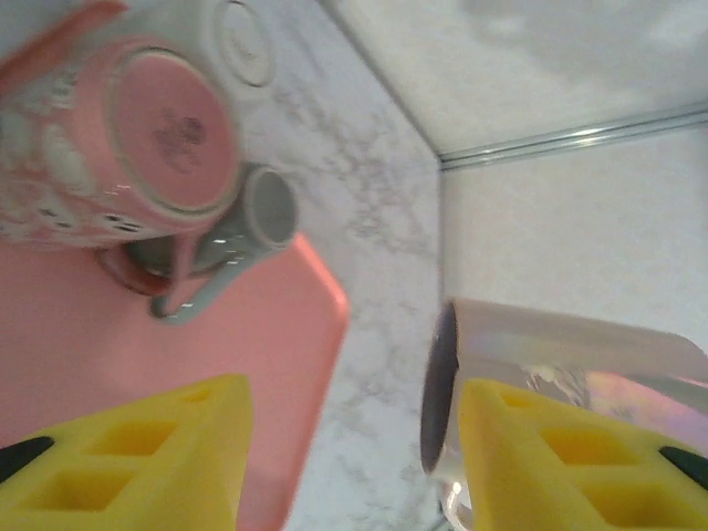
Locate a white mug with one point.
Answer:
(553, 344)

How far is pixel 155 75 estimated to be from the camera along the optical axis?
0.597 ft

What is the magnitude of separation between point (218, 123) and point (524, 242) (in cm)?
79.9

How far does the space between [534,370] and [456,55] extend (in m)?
0.623

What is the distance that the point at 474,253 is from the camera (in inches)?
37.04

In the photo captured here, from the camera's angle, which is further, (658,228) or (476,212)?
(476,212)

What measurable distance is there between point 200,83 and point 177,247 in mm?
81

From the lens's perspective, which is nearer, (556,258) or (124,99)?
(124,99)

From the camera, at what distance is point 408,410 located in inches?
27.31

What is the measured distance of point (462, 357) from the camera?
177 millimetres

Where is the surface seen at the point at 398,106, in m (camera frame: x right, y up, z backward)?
(0.081, 0.275, -0.758)

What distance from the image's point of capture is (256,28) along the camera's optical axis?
0.819 ft

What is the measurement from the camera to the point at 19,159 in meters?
0.176

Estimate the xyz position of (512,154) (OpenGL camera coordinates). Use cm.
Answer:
(34.6, 23.6, -93.1)

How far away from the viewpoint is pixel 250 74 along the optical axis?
0.798 feet

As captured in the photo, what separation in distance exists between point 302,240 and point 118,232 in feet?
0.882

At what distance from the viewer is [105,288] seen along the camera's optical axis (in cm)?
27.4

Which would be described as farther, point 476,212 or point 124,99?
point 476,212
